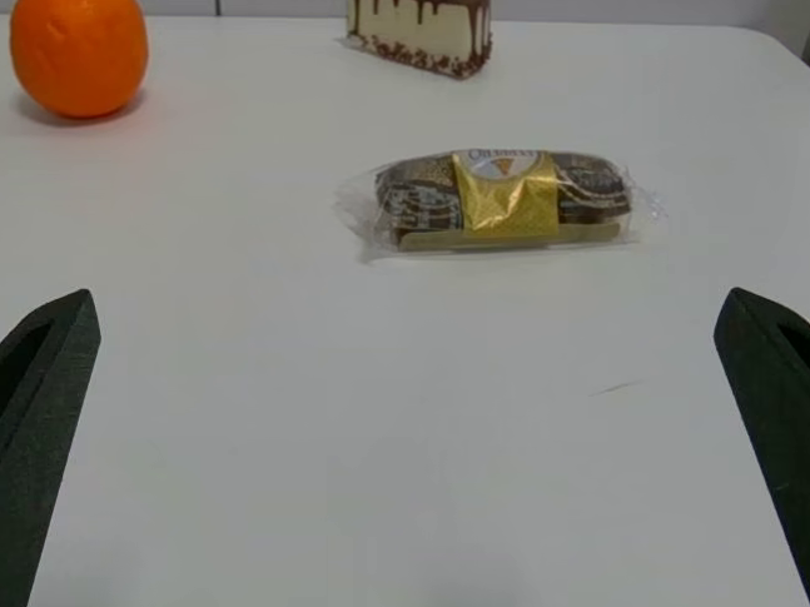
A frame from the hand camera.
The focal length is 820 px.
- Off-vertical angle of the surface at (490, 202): 46°
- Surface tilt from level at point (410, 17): 87°
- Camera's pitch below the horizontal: 35°
